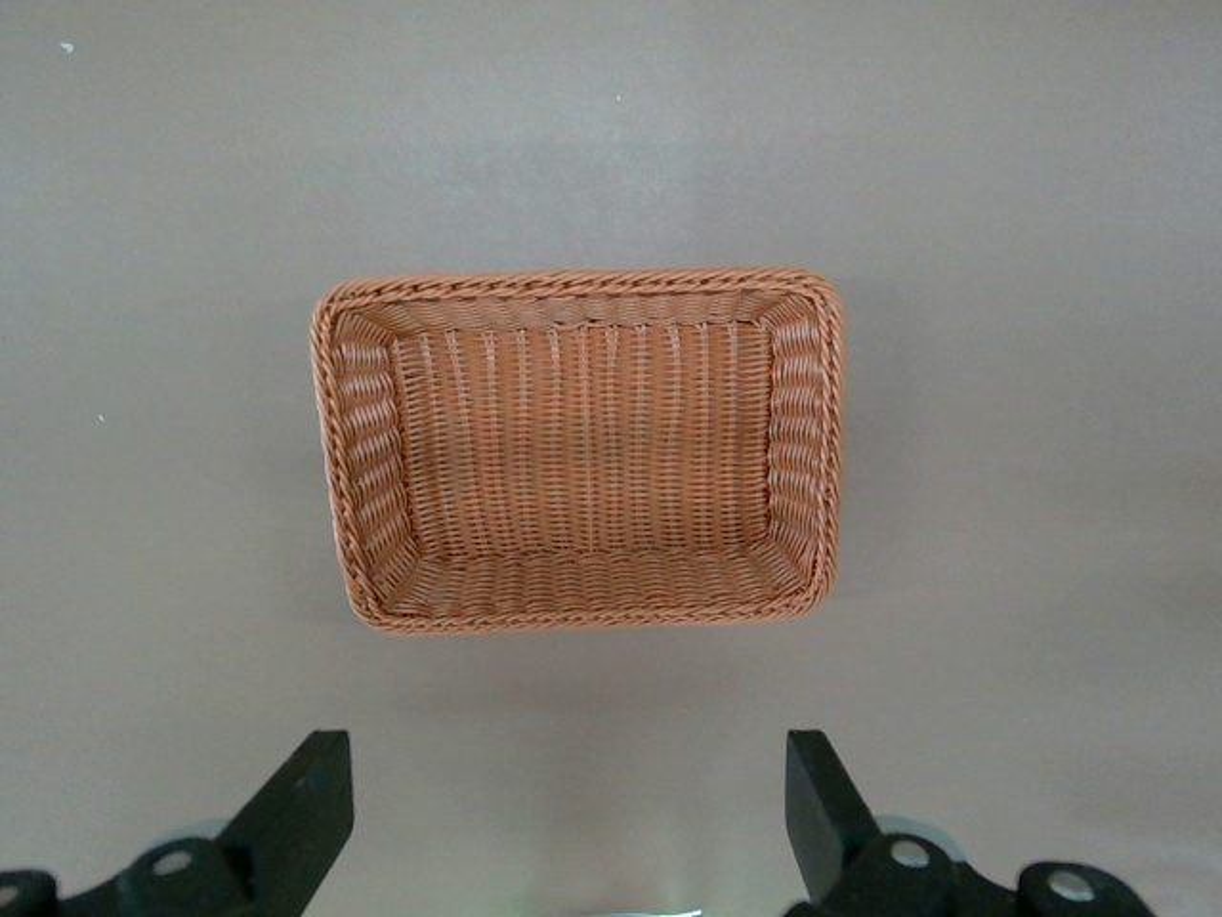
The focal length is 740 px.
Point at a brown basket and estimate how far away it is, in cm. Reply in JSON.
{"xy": [566, 449], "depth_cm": 54.9}
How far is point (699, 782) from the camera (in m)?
0.627
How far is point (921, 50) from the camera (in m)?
0.499
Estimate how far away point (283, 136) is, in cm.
49.6
